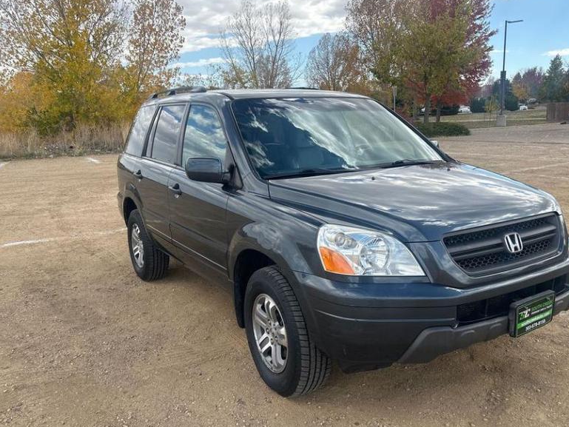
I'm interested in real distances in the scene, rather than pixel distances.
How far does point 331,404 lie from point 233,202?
4.69 feet

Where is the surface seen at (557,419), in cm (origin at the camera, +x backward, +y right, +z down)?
(-272, 151, 114)

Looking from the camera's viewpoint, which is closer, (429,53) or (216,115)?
(216,115)

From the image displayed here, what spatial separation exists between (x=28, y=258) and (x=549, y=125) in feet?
125

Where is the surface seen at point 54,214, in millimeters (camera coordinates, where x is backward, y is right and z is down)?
(-9088, -4031, 30)

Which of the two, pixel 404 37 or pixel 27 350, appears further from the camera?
pixel 404 37

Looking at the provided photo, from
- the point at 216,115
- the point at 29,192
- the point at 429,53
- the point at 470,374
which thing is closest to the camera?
the point at 470,374

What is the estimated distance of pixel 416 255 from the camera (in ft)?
8.23

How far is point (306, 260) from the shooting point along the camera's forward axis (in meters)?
2.69

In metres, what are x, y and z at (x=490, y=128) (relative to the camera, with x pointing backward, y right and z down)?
(-34.45, 14.14, -5.84)

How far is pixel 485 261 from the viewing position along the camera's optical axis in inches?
104

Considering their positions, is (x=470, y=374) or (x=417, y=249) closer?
(x=417, y=249)

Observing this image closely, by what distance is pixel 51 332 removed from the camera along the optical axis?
422 cm

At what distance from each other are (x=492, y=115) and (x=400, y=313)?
60574 mm

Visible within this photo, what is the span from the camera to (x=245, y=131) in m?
3.63

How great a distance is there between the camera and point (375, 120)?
426 cm

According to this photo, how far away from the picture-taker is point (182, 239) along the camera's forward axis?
4231 mm

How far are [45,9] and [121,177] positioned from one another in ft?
74.1

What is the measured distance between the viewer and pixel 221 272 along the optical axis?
144 inches

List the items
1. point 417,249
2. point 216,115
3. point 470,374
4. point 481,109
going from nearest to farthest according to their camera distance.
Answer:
point 417,249
point 470,374
point 216,115
point 481,109

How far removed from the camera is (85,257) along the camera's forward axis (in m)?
6.37

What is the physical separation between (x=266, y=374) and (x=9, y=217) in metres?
7.43

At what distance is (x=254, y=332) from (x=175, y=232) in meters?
1.42
